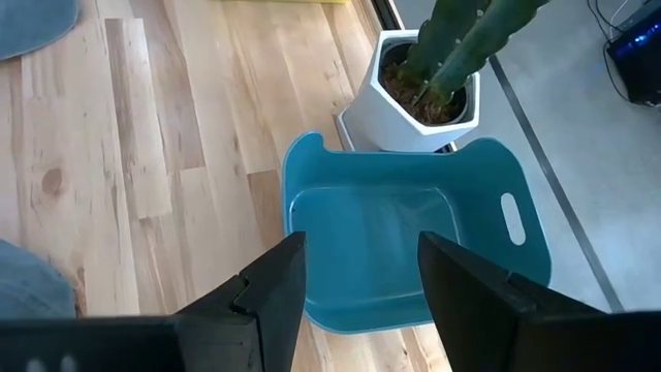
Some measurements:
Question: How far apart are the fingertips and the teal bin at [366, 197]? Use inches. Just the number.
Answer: 13.2

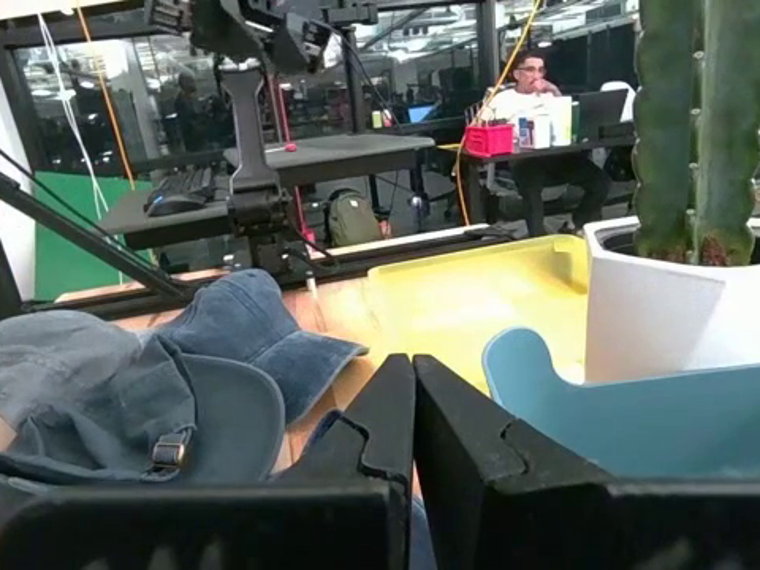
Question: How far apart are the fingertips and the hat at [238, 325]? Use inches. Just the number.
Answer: 15.4

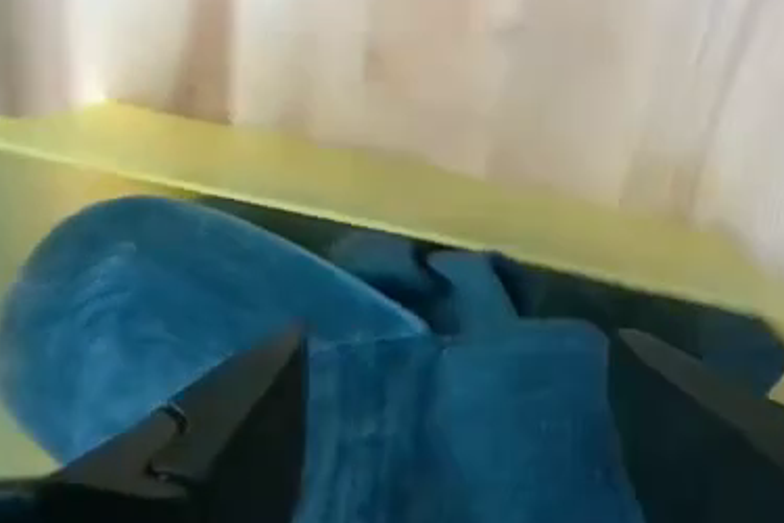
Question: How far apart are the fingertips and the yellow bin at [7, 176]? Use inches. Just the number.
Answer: 6.5

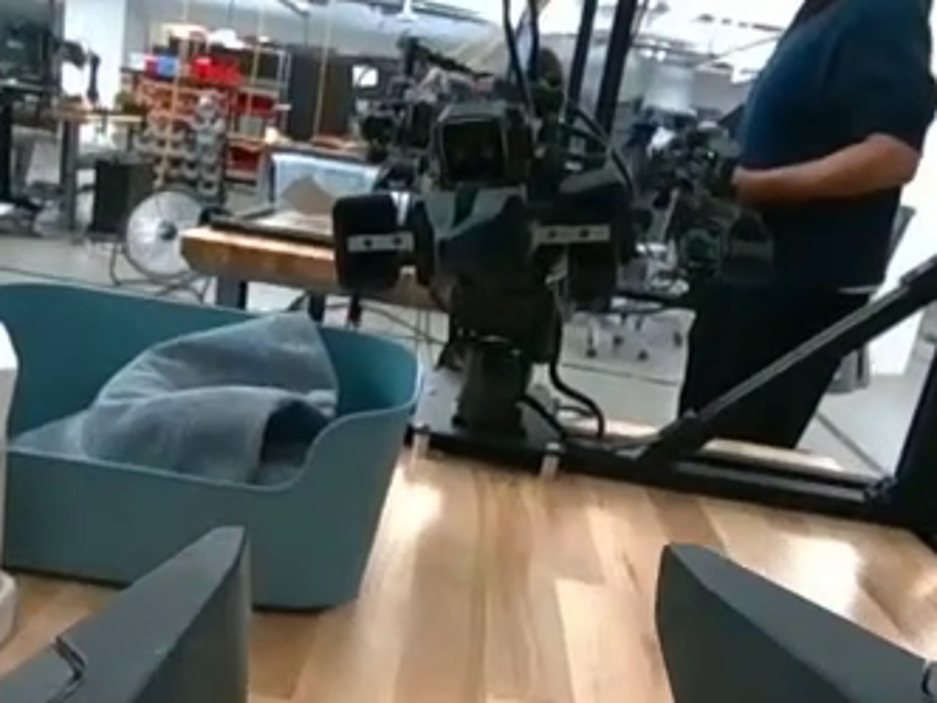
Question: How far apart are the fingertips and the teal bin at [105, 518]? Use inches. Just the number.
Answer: 14.7

